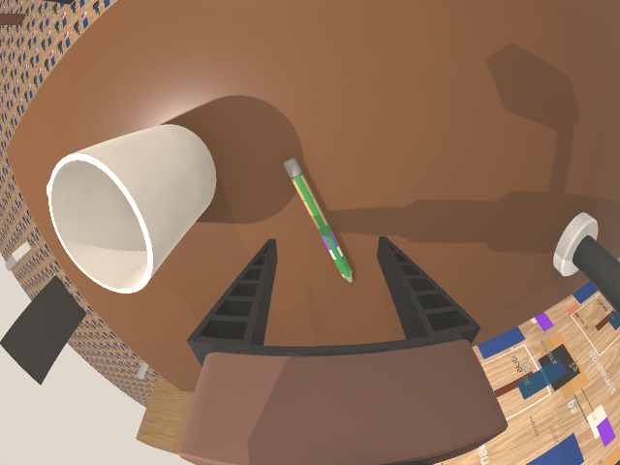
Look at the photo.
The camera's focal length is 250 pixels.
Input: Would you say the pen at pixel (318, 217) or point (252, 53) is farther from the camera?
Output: The pen at pixel (318, 217)
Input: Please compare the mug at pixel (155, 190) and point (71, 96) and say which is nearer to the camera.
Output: The mug at pixel (155, 190)
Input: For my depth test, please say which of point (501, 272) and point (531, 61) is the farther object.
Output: Point (501, 272)
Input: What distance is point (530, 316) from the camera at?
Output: 267 mm
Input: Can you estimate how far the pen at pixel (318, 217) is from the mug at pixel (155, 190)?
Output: 111 mm
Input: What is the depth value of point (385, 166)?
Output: 167 mm
